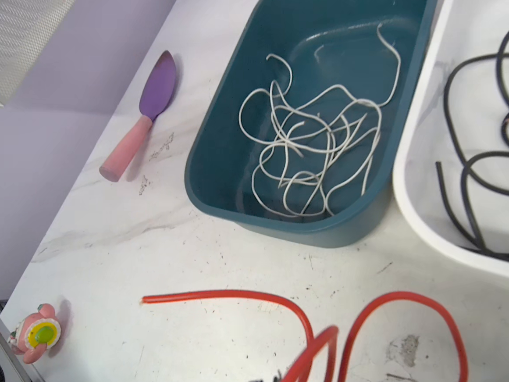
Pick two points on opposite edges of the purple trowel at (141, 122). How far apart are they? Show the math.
Real size ≈ 19.5 cm
Edge pixels: (110, 181), (174, 61)
Size in the image = sqrt((174 - 110)^2 + (181 - 61)^2) = 136 px
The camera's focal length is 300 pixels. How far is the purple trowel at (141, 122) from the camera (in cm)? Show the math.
Depth = focal length * real size / size in the image = 300 * 19.5 / 136 = 43.0 cm
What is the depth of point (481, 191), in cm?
19.5
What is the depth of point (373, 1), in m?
0.273
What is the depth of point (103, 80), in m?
0.515
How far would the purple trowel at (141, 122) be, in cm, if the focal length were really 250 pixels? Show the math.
Depth = focal length * real size / size in the image = 250 * 19.5 / 136 = 35.8 cm
